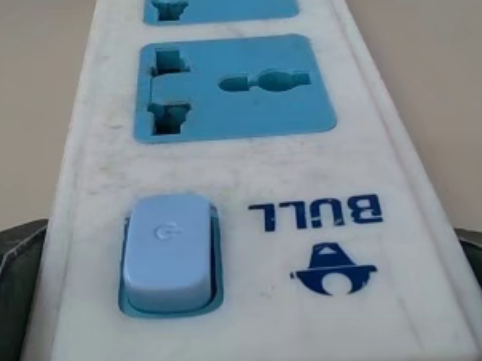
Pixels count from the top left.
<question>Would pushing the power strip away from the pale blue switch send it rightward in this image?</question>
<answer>yes</answer>
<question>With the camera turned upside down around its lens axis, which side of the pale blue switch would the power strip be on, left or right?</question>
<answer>left</answer>
